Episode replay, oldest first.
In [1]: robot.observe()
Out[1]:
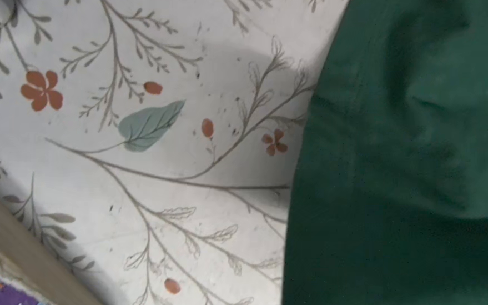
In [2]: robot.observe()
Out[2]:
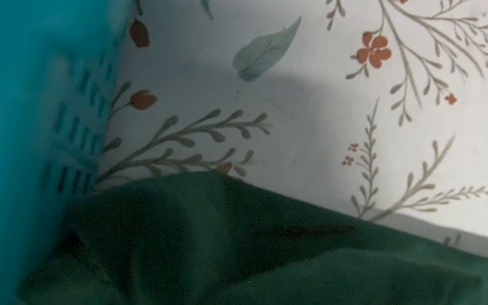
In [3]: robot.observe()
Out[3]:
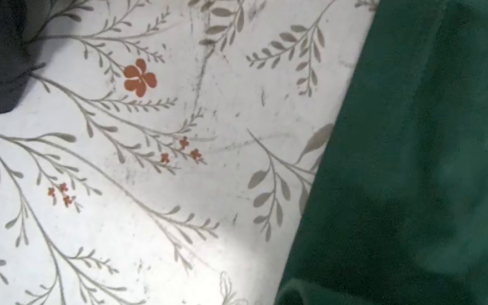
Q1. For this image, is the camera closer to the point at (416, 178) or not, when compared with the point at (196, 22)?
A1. Yes.

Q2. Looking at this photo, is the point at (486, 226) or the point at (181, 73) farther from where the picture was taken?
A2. The point at (181, 73).

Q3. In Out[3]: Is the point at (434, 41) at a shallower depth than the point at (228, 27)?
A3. Yes.

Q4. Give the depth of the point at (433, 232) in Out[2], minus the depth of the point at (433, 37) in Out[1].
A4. -3.3 cm.

